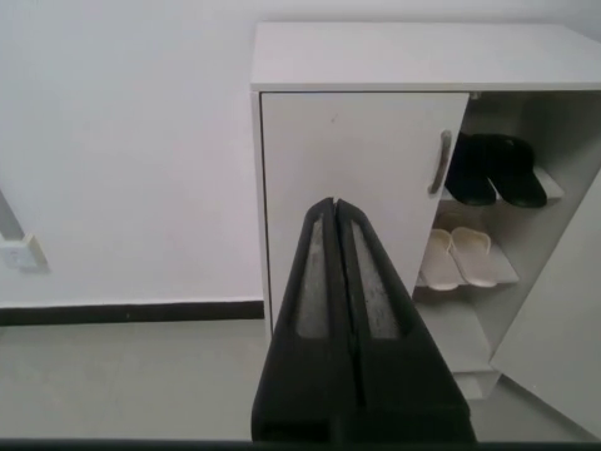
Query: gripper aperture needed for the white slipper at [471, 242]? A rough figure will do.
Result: 8 cm
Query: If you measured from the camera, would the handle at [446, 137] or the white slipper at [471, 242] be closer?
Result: the handle
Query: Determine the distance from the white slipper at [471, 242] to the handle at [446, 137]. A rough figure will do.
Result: 47 cm
